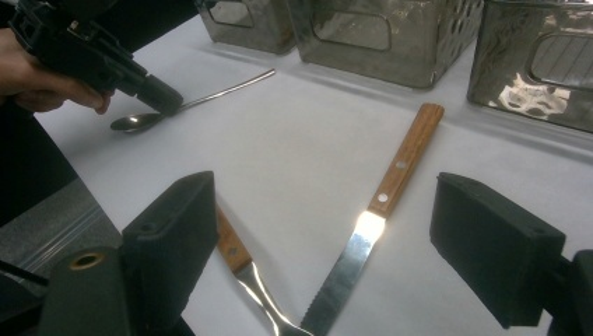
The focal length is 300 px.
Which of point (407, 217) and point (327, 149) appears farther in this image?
point (327, 149)

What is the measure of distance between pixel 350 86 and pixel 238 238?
18.1 cm

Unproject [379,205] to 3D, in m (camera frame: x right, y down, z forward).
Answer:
(0.051, 0.022, 0.184)

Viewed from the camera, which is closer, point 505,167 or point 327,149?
point 505,167

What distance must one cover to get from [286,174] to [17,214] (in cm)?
149.4

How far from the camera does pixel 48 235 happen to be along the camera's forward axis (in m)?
1.220

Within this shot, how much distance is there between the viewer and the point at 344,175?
0.216 m

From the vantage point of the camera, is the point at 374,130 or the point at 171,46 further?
the point at 171,46

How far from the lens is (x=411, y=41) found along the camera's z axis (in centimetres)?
22.7

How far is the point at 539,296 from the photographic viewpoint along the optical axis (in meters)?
0.067

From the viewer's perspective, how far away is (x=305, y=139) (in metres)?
0.251

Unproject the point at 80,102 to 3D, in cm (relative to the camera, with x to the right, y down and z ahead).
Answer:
(-19.8, -6.1, 27.7)

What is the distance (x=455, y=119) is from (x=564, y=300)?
18.9 centimetres

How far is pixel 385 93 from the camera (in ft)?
0.874

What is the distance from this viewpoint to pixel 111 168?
0.289m

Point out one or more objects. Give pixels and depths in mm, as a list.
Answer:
- knife (378,216): 185 mm

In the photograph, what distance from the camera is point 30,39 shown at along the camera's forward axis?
23.0 centimetres

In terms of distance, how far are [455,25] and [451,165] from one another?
118 mm
